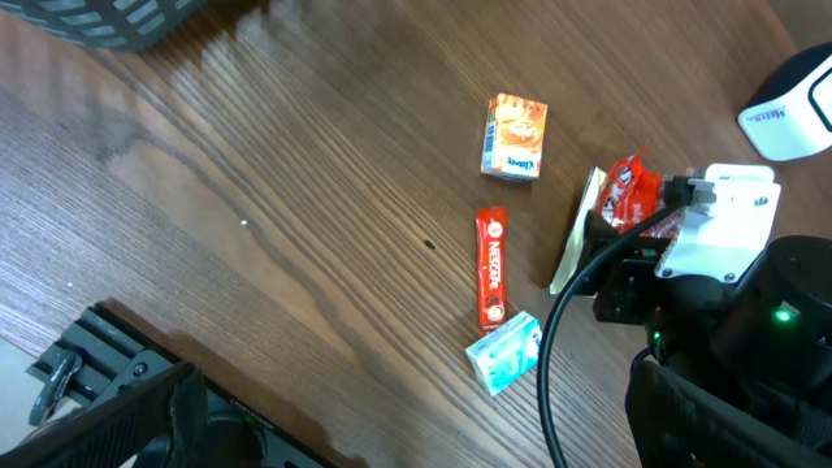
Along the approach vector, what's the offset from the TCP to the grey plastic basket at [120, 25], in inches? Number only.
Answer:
9.0
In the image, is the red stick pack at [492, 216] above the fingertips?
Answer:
yes
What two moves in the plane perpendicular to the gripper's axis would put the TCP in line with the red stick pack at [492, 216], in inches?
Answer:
right by 2.9, then down by 3.7
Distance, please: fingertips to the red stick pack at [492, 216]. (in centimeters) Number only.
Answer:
33.1
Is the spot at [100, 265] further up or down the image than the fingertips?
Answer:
up
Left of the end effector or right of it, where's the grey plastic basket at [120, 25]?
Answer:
left
